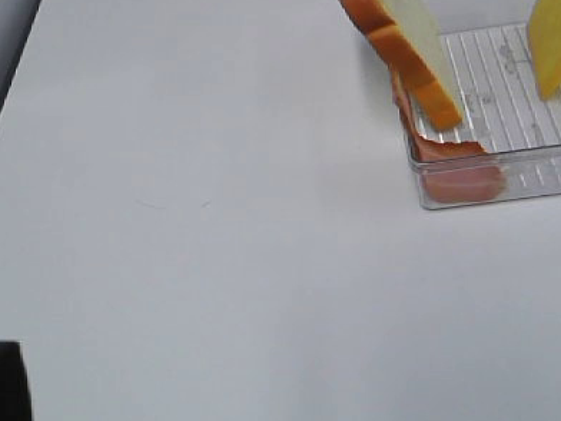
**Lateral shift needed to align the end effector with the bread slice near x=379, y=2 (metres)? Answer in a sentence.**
To line the gripper up with the bread slice near x=379, y=2, it needs to move 0.043 metres right.

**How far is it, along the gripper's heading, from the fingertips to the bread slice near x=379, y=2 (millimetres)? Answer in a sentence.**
Projected onto the approach axis, the distance from the fingertips to the bread slice near x=379, y=2 comes to 316 millimetres.

